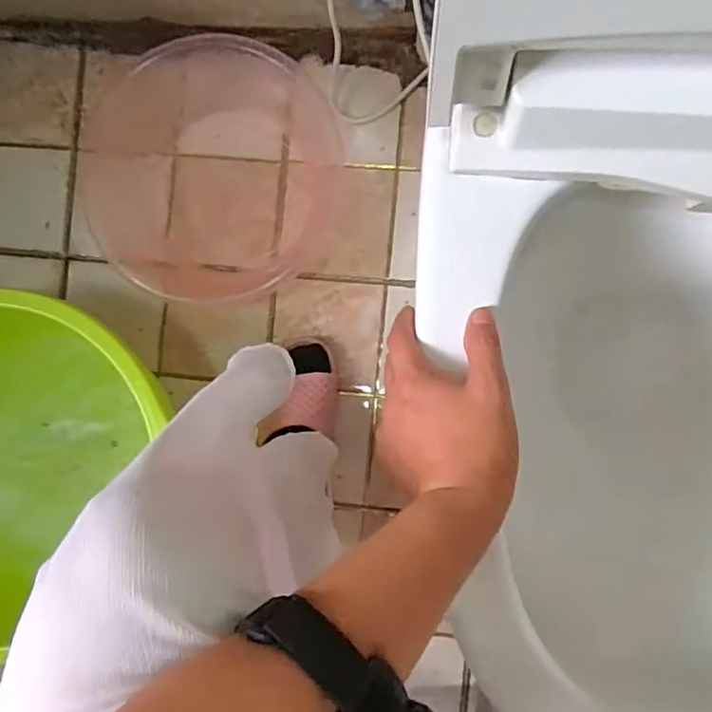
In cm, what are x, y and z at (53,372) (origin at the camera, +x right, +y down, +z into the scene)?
(-39.7, 2.2, 77.1)

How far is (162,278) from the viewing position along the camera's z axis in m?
0.754

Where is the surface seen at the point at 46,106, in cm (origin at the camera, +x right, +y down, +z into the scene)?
(-43.0, -34.7, 81.7)

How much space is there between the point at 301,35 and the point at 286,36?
2.3 cm

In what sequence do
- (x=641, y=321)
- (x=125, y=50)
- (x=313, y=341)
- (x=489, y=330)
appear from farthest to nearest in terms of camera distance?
(x=125, y=50) → (x=313, y=341) → (x=641, y=321) → (x=489, y=330)

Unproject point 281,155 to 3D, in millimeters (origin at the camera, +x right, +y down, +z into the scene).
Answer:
(-100, -269, 786)

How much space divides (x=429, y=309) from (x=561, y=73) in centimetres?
15.0

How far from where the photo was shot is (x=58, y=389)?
2.552 ft

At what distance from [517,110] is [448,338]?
13.7 cm

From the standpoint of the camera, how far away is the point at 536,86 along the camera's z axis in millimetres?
320

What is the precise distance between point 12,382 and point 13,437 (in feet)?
0.236

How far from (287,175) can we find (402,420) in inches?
20.61

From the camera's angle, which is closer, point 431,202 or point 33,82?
point 431,202

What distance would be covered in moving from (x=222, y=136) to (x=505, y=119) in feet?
1.658

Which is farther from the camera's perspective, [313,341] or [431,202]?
[313,341]

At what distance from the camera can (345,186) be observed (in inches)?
31.04

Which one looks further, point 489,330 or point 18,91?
point 18,91

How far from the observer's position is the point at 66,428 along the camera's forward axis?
763 mm

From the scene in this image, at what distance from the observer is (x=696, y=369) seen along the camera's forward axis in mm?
520

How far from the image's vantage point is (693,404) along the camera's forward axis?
20.51 inches

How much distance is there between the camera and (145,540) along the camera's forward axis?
0.921 ft

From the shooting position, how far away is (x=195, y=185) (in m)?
0.780

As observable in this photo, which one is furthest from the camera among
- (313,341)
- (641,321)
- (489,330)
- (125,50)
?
(125,50)
